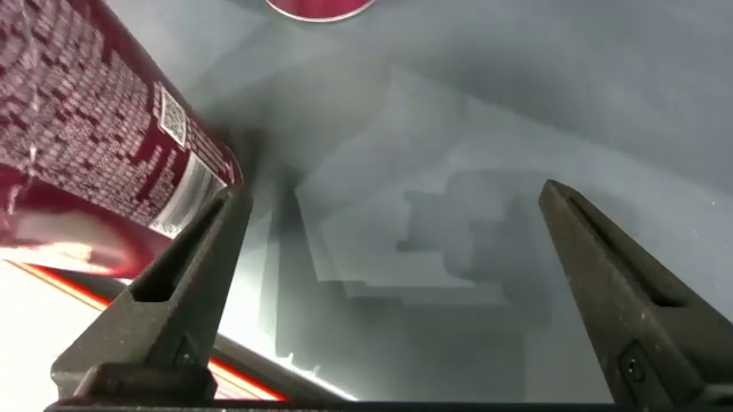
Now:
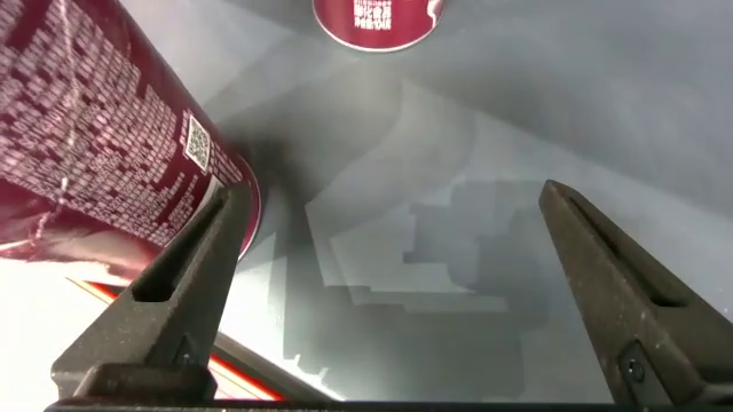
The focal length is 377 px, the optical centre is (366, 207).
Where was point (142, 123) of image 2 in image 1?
[111, 90]
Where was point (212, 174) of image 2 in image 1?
[191, 150]
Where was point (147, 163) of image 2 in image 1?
[120, 134]
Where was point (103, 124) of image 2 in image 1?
[69, 89]
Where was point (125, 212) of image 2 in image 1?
[103, 187]
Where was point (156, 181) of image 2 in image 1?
[132, 154]
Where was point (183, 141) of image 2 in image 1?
[157, 113]
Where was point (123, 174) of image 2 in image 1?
[96, 145]
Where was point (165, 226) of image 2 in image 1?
[146, 204]
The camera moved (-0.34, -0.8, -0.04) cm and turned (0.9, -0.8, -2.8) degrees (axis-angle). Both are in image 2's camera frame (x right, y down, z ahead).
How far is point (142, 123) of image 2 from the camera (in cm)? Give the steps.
Same point in image 1: (111, 90)
Lens distortion: small
With the camera's turn undone = (111, 90) rotated by (-0.9, 0.8, 2.8) degrees = (126, 86)
Parallax in y = 86 - 123 = -37 px
Pixels from centre = 86 - 207 = -121 px
Depth = (focal length * move down - pixels from centre * move ahead) / parallax = (377 * (-0.8) - (-121) * (-0.04)) / (-37) = (-301.6 - 4.84) / (-37) = -306.44 / (-37) = 8.3 cm
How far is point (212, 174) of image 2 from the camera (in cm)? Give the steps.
Same point in image 1: (191, 150)
Lens distortion: small
With the camera's turn undone = (191, 150) rotated by (-0.9, 0.8, 2.8) degrees = (201, 148)
Parallax in y = 148 - 174 = -26 px
Pixels from centre = 148 - 207 = -59 px
Depth = (focal length * move down - pixels from centre * move ahead) / parallax = (377 * (-0.8) - (-59) * (-0.04)) / (-26) = (-301.6 - 2.36) / (-26) = -303.96 / (-26) = 11.7 cm
